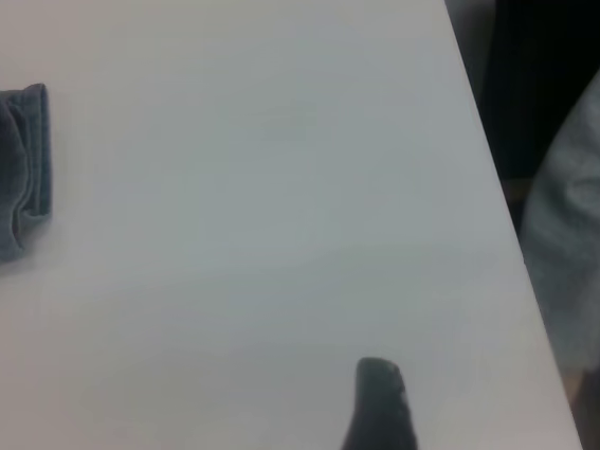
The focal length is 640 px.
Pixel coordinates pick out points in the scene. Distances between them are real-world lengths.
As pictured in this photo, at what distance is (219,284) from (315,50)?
0.254 m

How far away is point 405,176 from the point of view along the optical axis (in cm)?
50.9

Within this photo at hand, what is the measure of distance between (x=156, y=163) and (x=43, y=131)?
9.7cm

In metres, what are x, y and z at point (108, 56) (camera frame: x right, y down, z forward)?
(-0.178, -0.157, 0.601)

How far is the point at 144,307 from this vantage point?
0.453 m

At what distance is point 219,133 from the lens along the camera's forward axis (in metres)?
0.542

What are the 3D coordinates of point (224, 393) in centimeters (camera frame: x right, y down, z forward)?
(-4.9, 10.9, 41.6)

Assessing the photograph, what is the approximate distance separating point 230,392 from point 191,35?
0.354 m

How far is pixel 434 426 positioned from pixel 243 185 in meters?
0.229

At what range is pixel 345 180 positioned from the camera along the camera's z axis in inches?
20.02

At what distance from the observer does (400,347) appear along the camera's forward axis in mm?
428

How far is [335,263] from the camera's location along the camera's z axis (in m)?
0.467

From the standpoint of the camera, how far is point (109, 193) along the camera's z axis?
20.14 inches

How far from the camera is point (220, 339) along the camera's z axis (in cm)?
43.7

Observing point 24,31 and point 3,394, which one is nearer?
point 3,394

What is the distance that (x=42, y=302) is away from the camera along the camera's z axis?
0.458m

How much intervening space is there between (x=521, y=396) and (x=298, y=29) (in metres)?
0.383

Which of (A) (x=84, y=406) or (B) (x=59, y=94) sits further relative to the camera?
(B) (x=59, y=94)

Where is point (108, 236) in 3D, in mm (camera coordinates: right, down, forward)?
(-145, 9, 488)

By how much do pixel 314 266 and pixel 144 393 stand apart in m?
0.145
